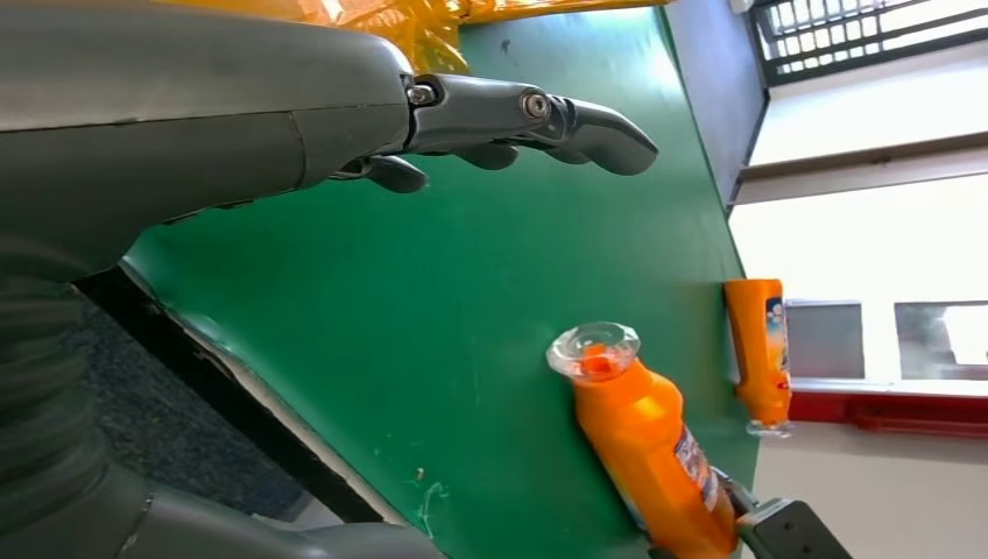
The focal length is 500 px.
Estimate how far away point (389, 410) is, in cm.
22.9
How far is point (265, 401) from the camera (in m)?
0.19
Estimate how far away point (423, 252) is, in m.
0.25
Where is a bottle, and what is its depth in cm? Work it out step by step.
Pixel: (756, 309)
Edges: (752, 280), (770, 436)
Span in the image = sqrt((770 - 752)^2 + (436 - 280)^2) = 157 px
Actual span ≈ 18.0 cm
Distance = focal length * actual span / span in the image = 500 * 18.0 / 157 = 57.3 cm
